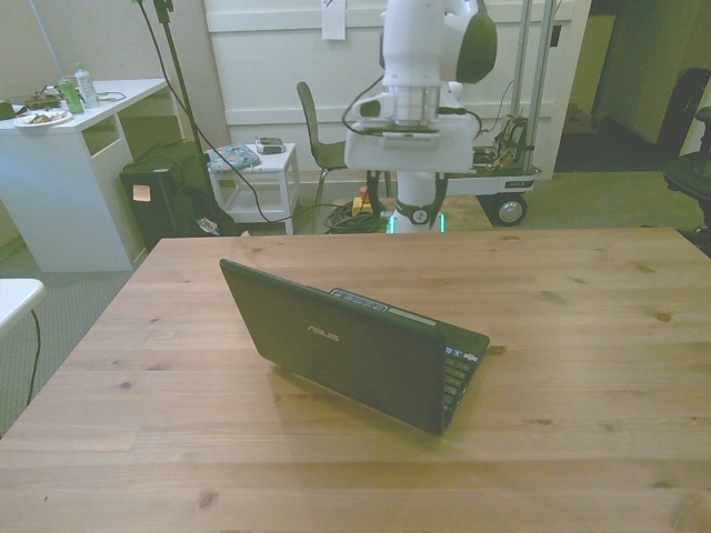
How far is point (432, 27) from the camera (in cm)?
57.2
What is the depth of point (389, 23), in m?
0.594
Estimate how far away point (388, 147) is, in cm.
66.5
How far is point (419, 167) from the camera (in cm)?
67.2
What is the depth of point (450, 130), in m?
0.644
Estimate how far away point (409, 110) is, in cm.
61.5
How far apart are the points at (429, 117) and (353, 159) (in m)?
0.131
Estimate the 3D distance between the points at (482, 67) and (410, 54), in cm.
14.2
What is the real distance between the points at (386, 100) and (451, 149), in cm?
12.3
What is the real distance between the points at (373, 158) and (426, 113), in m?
0.104
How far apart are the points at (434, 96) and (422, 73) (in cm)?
3.5
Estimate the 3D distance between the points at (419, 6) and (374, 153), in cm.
20.3
